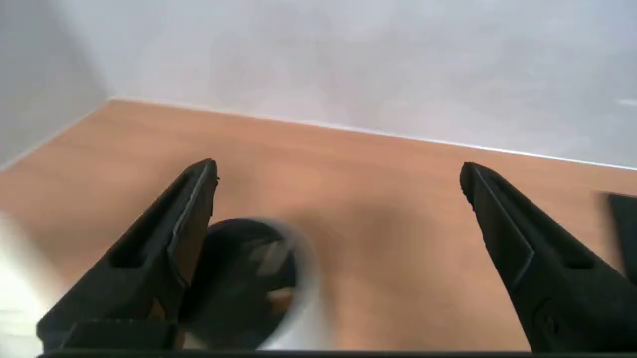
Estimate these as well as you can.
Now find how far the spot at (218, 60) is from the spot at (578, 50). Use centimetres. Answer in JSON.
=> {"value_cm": 73.7}
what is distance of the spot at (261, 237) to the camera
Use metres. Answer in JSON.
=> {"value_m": 0.330}
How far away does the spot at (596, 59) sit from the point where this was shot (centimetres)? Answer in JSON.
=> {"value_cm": 51.0}
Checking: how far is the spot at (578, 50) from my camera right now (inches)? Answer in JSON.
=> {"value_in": 20.1}
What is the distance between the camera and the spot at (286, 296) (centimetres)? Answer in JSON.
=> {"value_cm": 28.0}
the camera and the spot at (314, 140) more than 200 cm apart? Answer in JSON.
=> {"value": false}
